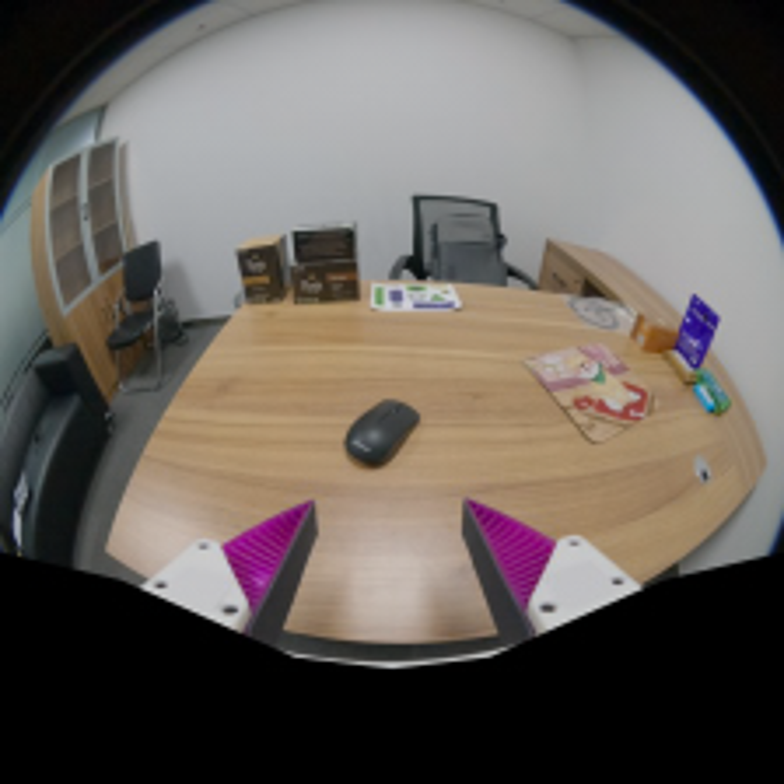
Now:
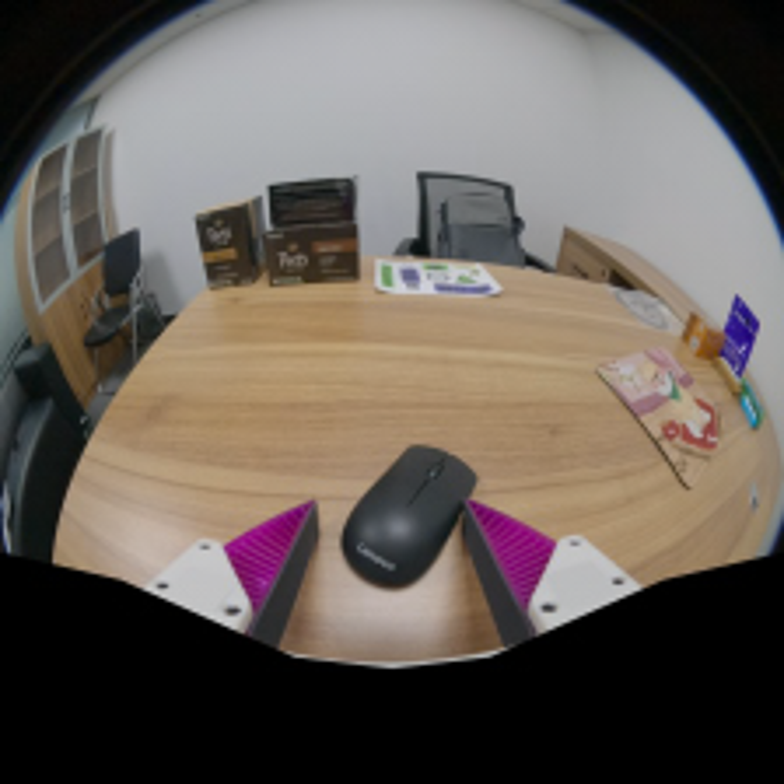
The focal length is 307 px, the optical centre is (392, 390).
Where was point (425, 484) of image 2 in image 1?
[387, 414]
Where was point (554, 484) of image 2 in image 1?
[470, 425]
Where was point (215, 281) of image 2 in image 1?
[252, 298]
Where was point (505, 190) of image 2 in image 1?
[491, 209]
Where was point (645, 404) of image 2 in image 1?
[562, 383]
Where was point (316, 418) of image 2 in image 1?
[331, 387]
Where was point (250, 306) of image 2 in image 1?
[282, 319]
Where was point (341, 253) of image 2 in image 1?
[346, 281]
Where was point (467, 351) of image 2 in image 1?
[427, 349]
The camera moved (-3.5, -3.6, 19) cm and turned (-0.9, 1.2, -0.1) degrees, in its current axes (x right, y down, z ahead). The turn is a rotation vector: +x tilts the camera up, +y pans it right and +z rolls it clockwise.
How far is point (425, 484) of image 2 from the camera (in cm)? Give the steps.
Same point in image 1: (387, 414)
Lens distortion: small
Corrected for the turn = (387, 414) rotated by (0.9, -1.2, 0.1) degrees = (381, 409)
Disparity in y = 409 − 484 = -75 px
Pixels from centre = 409 − 390 = 19 px
Depth = (focal length × move down − pixels from centre × move ahead) ÷ disparity = (307 × (-3.6) − 19 × 19) ÷ (-75) = (-1105.2 − 361) ÷ (-75) = -1466.2 ÷ (-75) = 19.5 cm
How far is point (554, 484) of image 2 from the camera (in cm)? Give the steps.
Same point in image 1: (470, 425)
Lens distortion: too large to triangulate
Depth by eye ≈ 21.3 cm
